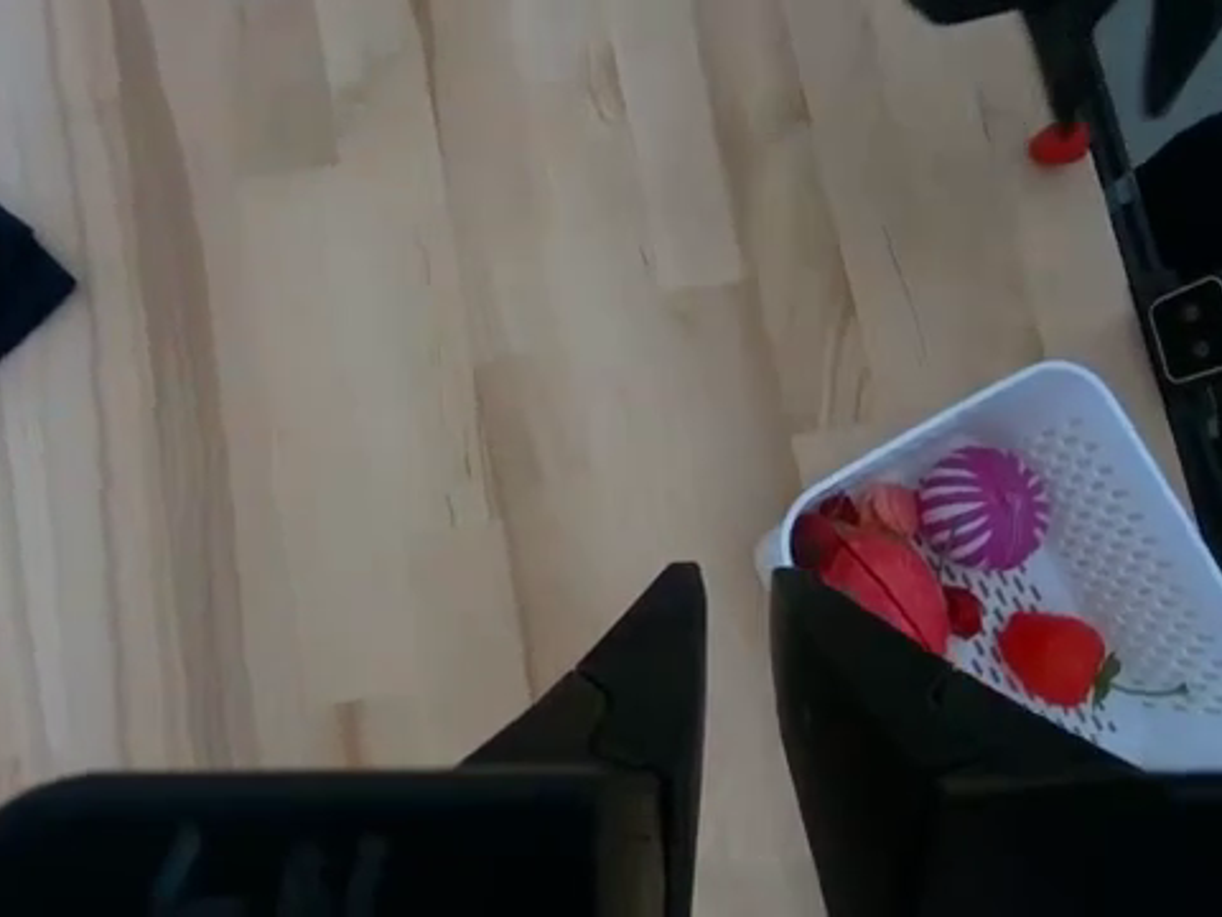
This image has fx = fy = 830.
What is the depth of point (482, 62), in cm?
40.5
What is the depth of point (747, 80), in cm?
42.2
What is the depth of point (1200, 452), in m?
0.409
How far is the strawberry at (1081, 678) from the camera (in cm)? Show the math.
True span ≈ 3.2 cm
Edge pixels: (1065, 706), (1104, 643)
Apparent span = sqrt((1104 - 1065)^2 + (706 - 643)^2) = 74 px
Distance = focal length * true span / apparent span = 830 * 3.2 / 74 = 35.9 cm
